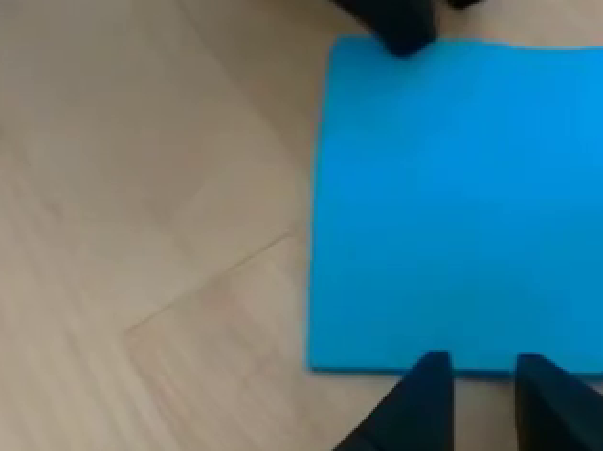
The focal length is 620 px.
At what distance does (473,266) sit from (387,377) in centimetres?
2.7

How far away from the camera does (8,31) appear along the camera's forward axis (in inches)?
6.13

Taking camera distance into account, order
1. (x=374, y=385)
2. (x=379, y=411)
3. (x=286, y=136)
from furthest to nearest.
1. (x=286, y=136)
2. (x=374, y=385)
3. (x=379, y=411)

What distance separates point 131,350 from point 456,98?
83 millimetres

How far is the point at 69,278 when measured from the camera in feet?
0.42

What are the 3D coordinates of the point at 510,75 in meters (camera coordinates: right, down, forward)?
(0.046, -0.033, 0.133)

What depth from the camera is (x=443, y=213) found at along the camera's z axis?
0.12 meters

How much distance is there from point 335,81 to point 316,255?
0.133 ft

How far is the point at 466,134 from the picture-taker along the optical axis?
12.7 centimetres

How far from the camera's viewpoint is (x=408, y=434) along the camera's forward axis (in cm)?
7.0

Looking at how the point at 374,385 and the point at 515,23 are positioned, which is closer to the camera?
the point at 374,385

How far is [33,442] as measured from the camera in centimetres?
11.7

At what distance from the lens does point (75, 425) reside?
11.7cm

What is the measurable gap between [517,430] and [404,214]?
0.05 metres

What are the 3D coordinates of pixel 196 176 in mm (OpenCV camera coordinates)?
(-21, -10, 135)

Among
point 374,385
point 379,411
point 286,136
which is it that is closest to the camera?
point 379,411

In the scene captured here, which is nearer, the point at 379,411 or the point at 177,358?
the point at 379,411

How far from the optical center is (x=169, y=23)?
0.499 ft

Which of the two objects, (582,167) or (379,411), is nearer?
(379,411)

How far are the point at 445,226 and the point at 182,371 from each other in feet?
0.18

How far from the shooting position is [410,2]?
0.12 meters

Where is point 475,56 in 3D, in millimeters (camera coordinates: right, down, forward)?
(39, -38, 136)

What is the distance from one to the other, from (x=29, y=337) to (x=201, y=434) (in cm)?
3.8
